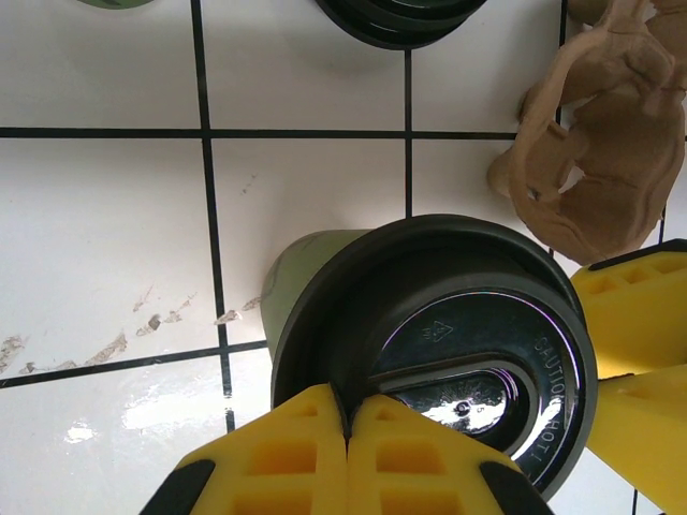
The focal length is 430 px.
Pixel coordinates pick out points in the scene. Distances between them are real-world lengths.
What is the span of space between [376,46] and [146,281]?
146mm

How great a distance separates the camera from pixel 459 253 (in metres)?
0.10

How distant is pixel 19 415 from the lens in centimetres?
17.7

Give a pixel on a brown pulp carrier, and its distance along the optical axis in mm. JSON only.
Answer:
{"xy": [601, 150], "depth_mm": 247}

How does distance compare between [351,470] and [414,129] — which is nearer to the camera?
[351,470]

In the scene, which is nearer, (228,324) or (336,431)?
(336,431)

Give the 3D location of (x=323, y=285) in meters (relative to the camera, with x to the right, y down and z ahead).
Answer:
(-0.004, 0.006, 0.098)

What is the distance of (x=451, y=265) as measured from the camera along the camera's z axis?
3.70 inches

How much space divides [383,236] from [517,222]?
0.585 ft

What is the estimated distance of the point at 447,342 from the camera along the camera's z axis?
95 millimetres

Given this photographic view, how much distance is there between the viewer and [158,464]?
0.658 feet

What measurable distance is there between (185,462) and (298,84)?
172 millimetres

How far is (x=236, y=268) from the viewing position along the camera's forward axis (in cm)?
19.9

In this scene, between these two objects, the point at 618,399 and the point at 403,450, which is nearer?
the point at 403,450

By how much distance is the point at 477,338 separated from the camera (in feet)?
0.32

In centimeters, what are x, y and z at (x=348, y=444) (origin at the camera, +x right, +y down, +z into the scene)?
(0.1, 3.0, 7.0)

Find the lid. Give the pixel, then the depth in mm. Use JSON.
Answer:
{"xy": [462, 354], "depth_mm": 98}

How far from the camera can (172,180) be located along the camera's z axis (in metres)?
0.18

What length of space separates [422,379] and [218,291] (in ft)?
0.42
